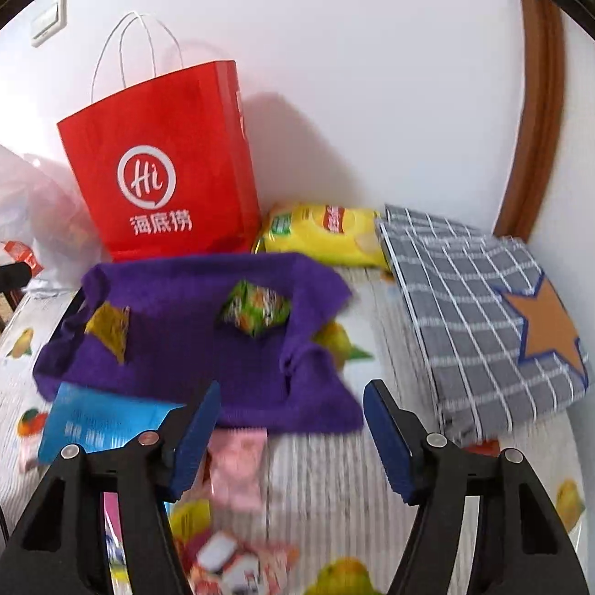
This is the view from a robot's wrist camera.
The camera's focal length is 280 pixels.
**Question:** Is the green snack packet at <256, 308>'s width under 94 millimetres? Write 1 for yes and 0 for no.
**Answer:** 1

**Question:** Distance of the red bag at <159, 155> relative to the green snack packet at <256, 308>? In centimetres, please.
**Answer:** approximately 20.5 centimetres

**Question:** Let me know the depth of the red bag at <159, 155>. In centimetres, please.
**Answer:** approximately 25.4 centimetres

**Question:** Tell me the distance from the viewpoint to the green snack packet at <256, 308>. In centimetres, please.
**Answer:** approximately 28.0 centimetres

